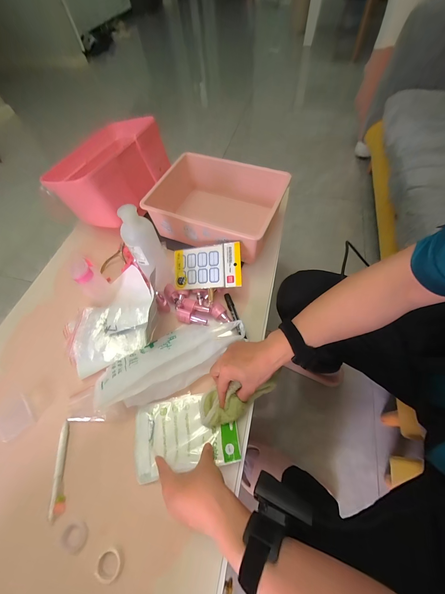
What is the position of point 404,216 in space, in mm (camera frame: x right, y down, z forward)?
(497, -221, 629)

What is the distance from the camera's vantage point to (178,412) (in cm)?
42.3

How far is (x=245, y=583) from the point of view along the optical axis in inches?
8.68

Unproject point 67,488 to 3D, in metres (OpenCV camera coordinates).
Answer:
(-0.255, 0.313, 0.378)

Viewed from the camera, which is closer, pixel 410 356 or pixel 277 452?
pixel 410 356

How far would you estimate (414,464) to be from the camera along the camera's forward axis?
457 mm

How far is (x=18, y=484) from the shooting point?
38.8cm

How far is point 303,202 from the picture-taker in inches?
48.77

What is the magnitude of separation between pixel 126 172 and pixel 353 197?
3.869 feet

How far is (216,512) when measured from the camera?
0.845 feet

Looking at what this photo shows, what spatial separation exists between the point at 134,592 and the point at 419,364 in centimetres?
53.7

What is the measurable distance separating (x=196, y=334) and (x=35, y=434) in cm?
34.3

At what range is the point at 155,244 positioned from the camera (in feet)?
1.545

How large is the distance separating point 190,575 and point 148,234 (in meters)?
0.574

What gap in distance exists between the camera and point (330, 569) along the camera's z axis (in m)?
0.212

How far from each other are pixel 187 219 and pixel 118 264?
9.09 inches

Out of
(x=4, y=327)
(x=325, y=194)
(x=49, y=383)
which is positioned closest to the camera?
(x=49, y=383)

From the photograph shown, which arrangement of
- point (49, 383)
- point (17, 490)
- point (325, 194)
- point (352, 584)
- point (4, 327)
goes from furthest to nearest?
1. point (325, 194)
2. point (4, 327)
3. point (49, 383)
4. point (17, 490)
5. point (352, 584)

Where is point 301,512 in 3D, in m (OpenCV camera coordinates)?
(0.091, 0.247, 0.265)

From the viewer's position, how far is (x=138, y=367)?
414mm

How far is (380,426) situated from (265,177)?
2.599 ft

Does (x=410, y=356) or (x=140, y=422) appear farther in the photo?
(x=140, y=422)

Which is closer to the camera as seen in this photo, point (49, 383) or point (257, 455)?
point (49, 383)
